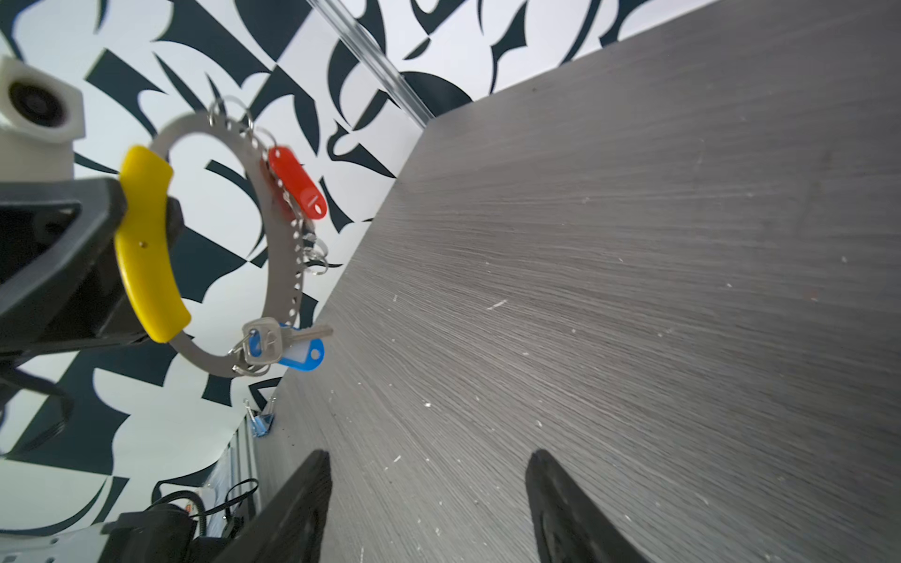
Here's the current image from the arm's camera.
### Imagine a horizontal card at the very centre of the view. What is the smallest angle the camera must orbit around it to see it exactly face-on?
54°

